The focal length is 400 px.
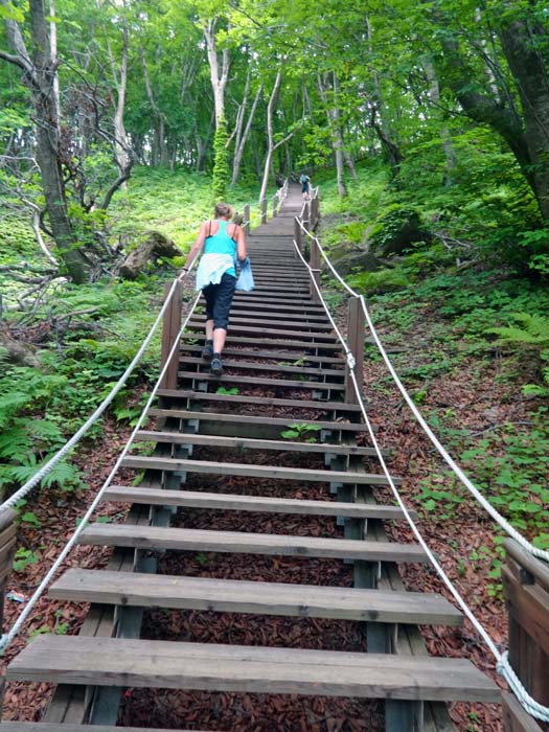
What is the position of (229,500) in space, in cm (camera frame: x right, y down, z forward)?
(-32, 96, 286)

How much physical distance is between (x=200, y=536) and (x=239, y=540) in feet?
0.84

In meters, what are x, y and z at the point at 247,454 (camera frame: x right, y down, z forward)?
(-0.28, 0.90, 4.09)

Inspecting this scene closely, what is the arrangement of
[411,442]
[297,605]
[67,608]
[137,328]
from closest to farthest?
[297,605] → [67,608] → [411,442] → [137,328]

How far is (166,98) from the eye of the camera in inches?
1186

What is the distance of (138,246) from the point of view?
386 inches

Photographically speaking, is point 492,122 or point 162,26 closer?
point 492,122

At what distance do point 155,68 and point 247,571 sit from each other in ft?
115

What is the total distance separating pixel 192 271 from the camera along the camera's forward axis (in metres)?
10.5

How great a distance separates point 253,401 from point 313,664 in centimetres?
260

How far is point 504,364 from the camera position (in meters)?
4.93

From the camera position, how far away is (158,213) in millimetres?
18875

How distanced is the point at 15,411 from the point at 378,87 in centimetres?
823

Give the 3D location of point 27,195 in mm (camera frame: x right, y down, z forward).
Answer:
(-5024, -3481, 8172)

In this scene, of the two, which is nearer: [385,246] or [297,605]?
[297,605]

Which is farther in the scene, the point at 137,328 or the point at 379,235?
the point at 379,235

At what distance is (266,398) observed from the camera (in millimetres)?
4242

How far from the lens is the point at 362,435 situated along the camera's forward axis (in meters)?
4.22

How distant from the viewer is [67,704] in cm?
177

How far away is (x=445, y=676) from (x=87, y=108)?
1025 centimetres

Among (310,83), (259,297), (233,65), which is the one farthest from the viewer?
(233,65)

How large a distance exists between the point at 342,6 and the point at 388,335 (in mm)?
5725

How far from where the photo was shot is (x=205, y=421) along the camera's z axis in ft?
13.4
